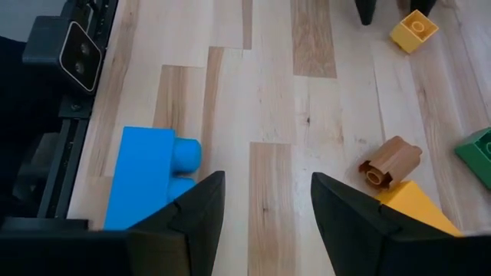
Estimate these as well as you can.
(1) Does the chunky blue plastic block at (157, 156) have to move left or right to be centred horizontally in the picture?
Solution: right
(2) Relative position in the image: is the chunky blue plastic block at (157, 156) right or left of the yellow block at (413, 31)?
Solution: left
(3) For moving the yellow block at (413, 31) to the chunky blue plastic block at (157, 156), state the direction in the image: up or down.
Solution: down
